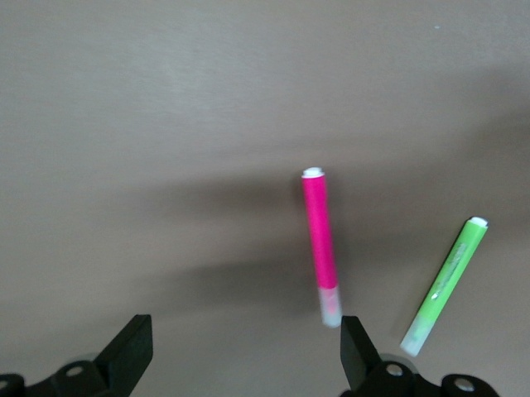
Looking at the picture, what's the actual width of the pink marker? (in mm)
approx. 15 millimeters
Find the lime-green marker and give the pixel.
<447, 280>
